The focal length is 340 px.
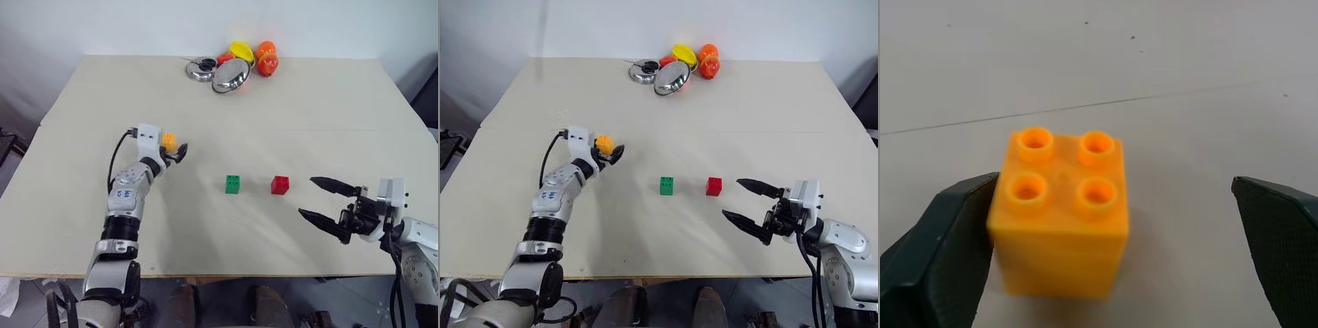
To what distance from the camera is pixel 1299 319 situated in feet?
0.226

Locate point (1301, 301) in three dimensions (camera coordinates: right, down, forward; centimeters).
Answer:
(4.1, 2.8, 6.8)

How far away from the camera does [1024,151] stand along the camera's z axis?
0.089 meters

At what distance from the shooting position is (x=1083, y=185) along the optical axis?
0.081m

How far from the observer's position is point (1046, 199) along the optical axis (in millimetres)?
82

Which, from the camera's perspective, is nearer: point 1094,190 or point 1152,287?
point 1094,190

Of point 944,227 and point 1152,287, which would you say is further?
point 1152,287

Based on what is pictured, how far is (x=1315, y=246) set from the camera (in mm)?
65

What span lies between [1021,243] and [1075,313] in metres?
0.033

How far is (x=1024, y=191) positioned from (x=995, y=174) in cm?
1.3

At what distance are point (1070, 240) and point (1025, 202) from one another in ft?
0.049

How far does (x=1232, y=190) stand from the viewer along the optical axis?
101mm

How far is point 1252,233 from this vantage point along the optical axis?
89 millimetres

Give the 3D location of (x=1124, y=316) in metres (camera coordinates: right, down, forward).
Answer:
(0.008, 0.045, 0.100)

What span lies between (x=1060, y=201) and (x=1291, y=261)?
0.176 ft

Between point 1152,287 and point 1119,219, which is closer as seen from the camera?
point 1119,219

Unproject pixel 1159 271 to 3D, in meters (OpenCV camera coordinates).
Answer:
(0.019, 0.034, 0.107)

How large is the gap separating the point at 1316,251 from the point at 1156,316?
1.98 inches

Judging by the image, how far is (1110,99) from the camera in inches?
6.91

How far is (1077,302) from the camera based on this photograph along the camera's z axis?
0.102 meters

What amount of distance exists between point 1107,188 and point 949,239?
0.037m
